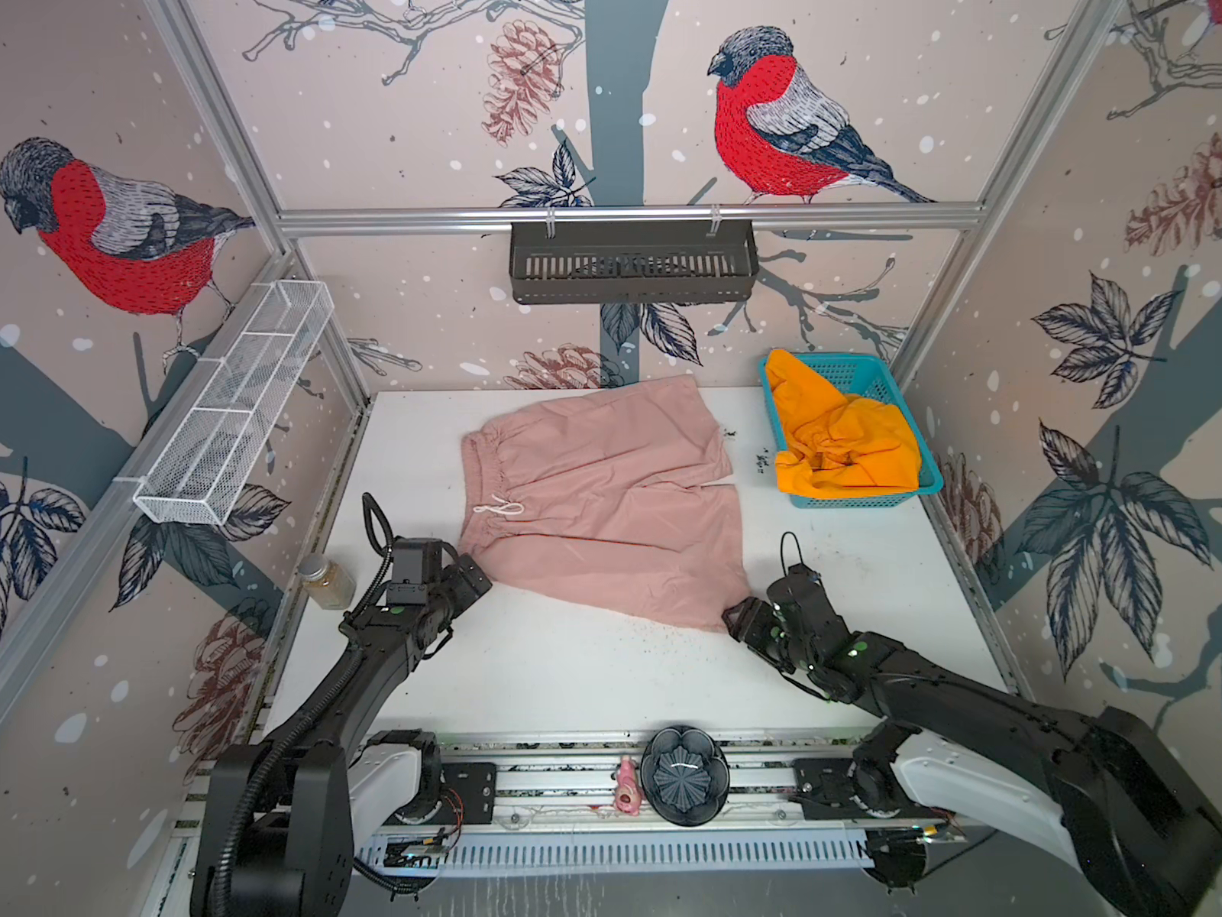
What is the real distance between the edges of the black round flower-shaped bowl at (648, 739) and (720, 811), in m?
0.12
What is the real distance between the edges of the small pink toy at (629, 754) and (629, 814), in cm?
6.8
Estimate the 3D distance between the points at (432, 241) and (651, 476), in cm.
58.9
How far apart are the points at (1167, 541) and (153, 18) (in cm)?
139.4
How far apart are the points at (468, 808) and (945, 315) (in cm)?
116.3
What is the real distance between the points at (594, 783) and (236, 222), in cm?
99.7
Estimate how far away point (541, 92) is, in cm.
82.9
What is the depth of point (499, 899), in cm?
67.5
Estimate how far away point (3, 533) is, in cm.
53.4
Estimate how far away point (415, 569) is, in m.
0.68
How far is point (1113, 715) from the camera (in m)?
0.46
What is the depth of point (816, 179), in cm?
92.5
